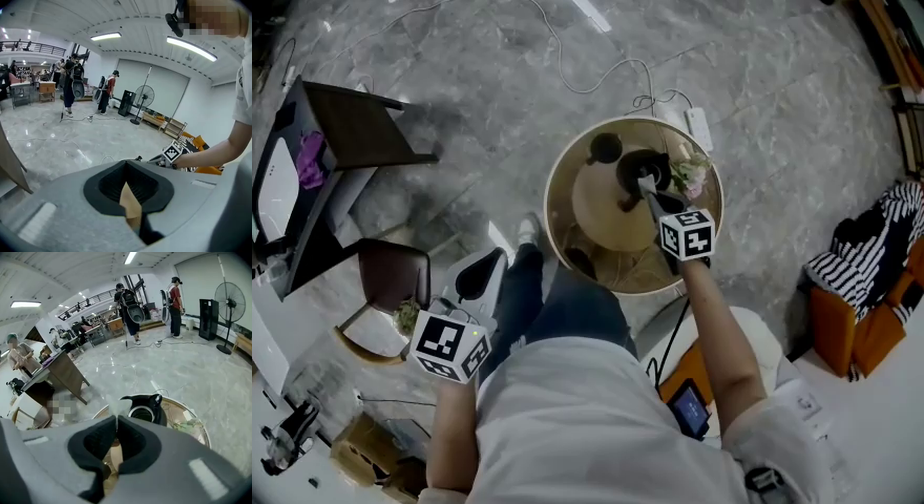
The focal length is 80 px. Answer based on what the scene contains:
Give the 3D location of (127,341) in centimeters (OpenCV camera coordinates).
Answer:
(7.1, -127.4, 252.3)

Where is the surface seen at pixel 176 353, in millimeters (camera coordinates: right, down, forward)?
(1024, -491, 1371)

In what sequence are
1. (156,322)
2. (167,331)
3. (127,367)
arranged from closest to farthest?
1. (127,367)
2. (167,331)
3. (156,322)

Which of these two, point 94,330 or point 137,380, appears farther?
point 94,330

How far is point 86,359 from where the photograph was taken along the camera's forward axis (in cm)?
245.3

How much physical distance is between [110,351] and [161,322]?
310.2 cm

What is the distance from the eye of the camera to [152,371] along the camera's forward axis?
1.20m

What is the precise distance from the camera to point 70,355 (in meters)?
2.79

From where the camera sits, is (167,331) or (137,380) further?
(167,331)

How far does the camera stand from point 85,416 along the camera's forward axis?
907 mm

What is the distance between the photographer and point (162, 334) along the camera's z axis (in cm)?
225.8

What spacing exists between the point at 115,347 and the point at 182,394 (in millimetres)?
2256

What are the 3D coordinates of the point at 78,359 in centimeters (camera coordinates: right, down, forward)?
(-197.0, -79.2, 276.6)

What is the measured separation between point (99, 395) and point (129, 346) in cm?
164.9

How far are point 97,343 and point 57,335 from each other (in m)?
1.92

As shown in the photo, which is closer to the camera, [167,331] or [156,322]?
[167,331]

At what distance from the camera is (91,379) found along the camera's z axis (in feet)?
4.87

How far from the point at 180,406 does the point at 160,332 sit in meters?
2.94

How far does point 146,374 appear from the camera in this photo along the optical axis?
46.97 inches

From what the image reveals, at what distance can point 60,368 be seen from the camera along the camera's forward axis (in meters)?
0.71

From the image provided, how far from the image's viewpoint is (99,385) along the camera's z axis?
130.0 centimetres

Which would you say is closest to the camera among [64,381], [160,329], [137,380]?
[64,381]

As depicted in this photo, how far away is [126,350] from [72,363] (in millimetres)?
1395
